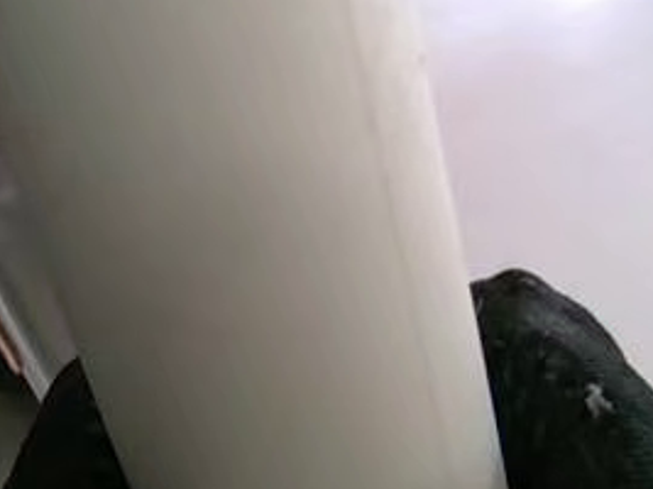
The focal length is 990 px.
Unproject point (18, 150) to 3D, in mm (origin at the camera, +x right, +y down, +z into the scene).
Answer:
(-20, -6, 63)

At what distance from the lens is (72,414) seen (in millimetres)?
73

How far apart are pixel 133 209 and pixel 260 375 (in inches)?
0.51

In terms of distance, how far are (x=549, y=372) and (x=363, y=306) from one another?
0.061 feet

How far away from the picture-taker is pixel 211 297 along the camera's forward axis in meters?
0.061

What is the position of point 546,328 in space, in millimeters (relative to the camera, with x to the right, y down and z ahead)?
(17, 6, 77)

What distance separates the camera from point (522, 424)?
0.073 m

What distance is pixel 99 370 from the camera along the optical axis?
6.6cm

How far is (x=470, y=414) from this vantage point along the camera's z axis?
0.068 m

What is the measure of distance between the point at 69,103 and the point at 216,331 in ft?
0.054

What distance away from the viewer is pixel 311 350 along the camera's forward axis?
0.062 meters

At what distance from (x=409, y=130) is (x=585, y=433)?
2.4 cm

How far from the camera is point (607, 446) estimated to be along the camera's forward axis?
66mm

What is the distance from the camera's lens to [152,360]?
0.063 meters

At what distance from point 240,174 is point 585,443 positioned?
0.097 feet

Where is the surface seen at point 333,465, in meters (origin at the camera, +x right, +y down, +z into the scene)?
(0.000, 0.014, 0.064)

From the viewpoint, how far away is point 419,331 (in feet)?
0.211
